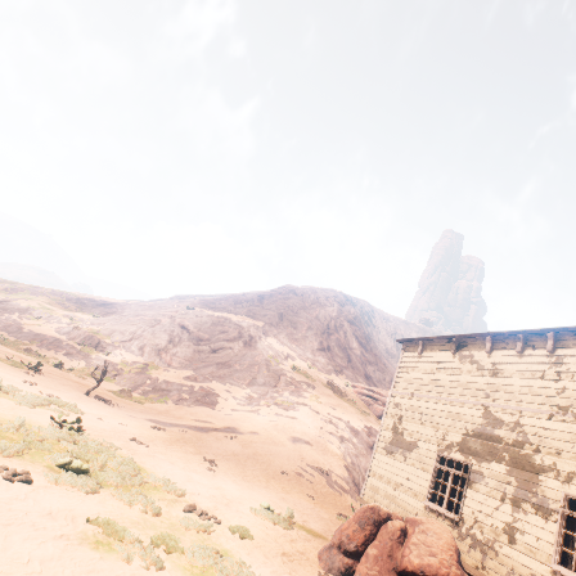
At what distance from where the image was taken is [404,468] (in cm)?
1382

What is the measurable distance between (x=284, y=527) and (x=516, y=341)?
27.1 ft

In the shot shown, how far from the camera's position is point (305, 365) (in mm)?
43737

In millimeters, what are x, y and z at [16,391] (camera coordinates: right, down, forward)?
(-9577, 3692, 14352)

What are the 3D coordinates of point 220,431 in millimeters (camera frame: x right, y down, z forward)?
(-3631, 7737, 22062)

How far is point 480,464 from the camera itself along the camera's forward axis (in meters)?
11.3

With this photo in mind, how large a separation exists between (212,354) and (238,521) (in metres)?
30.6

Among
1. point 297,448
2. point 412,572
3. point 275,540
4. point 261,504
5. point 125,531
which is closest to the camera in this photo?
point 125,531

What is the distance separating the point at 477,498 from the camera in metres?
10.9

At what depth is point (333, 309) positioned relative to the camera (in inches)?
2397

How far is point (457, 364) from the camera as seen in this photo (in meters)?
13.7

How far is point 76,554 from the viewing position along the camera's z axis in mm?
5610

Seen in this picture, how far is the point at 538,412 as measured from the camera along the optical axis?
1043 centimetres

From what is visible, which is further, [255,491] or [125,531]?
[255,491]

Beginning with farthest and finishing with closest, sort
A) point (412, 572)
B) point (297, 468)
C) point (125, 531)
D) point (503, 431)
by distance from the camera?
point (297, 468), point (503, 431), point (412, 572), point (125, 531)

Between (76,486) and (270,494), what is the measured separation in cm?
866

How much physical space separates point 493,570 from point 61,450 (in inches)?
416

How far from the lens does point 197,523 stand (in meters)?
8.62

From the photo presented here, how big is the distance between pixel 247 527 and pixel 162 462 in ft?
14.0

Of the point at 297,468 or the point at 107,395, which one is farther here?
the point at 107,395

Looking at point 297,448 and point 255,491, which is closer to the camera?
point 255,491

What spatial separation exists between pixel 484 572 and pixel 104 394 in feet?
69.6

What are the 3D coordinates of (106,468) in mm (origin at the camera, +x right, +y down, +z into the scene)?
(-4391, 4384, 9903)
